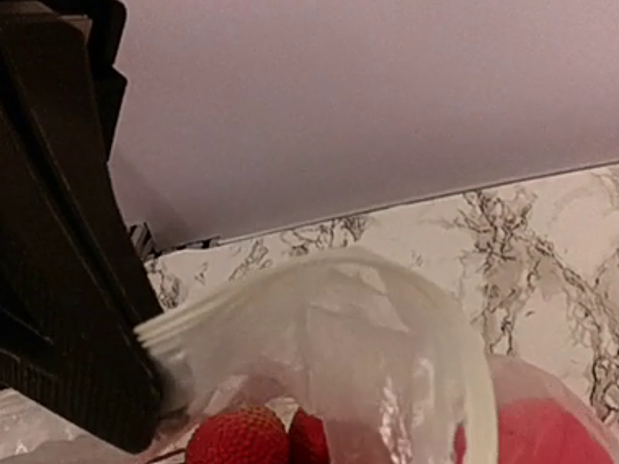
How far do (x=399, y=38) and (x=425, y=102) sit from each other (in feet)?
0.231

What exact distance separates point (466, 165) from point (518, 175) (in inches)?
2.40

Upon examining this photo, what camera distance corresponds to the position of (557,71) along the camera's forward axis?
0.518 metres

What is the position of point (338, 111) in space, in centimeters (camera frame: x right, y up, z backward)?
(2.8, 11.9, -55.3)

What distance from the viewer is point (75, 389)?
0.081 m

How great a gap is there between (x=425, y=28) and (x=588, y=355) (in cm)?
33.6

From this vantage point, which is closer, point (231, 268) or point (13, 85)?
point (13, 85)

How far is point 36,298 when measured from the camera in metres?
0.076

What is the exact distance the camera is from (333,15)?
0.503 meters

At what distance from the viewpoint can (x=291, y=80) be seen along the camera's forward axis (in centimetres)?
53.8

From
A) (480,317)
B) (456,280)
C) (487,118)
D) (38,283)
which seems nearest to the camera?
(38,283)

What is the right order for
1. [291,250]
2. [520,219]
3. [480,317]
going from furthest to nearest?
[291,250] → [520,219] → [480,317]

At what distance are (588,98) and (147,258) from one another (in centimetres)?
50.3

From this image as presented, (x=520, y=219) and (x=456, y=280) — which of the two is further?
(x=520, y=219)

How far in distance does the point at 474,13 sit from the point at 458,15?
0.053 feet

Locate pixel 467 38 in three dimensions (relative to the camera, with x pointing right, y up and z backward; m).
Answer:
(0.149, 0.189, -0.508)

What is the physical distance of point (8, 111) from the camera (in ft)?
0.289

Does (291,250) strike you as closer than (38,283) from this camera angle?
No

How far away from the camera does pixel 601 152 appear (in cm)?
56.0

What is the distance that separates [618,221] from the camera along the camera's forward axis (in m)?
0.414

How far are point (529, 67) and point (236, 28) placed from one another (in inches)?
11.38

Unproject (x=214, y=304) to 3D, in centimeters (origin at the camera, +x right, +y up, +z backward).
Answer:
(-1.4, -1.0, -7.9)

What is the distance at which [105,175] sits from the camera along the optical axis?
0.290 feet
